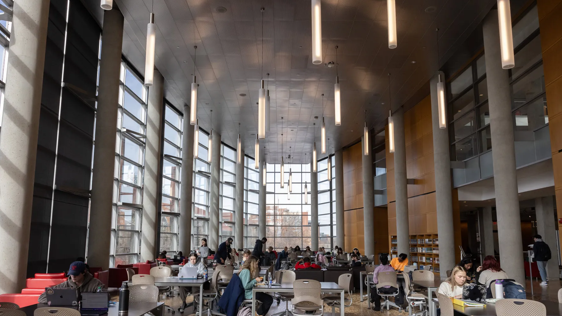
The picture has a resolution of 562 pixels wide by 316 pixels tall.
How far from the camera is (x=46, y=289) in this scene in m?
4.74

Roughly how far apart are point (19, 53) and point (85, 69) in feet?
14.3

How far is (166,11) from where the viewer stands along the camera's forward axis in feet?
34.8

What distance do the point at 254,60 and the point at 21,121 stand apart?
765 cm

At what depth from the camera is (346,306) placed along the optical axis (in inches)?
389

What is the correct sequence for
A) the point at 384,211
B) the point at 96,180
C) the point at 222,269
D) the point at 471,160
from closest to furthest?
the point at 222,269 → the point at 96,180 → the point at 471,160 → the point at 384,211

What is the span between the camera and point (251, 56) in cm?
1321

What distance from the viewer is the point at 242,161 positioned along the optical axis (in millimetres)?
27178

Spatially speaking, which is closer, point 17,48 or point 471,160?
point 17,48

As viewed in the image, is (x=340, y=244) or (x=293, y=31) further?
(x=340, y=244)

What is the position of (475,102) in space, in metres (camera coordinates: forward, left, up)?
(14.43, -6.28, 1.79)

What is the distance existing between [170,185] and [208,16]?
9.72m

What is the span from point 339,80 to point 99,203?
881 cm

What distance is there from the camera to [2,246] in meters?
6.82

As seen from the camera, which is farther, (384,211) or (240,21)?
(384,211)

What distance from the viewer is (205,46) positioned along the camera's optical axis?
12526 mm

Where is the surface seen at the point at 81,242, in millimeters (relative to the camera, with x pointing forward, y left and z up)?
(11158, 5006, -2125)

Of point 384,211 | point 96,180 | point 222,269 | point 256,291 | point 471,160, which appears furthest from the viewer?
point 384,211

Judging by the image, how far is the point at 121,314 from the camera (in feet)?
14.7

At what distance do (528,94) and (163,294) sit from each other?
11.0 metres

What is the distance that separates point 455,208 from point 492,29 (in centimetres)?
710

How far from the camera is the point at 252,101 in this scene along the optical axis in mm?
17893

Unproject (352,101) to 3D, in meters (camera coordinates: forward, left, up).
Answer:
(17.81, -2.86, 2.26)
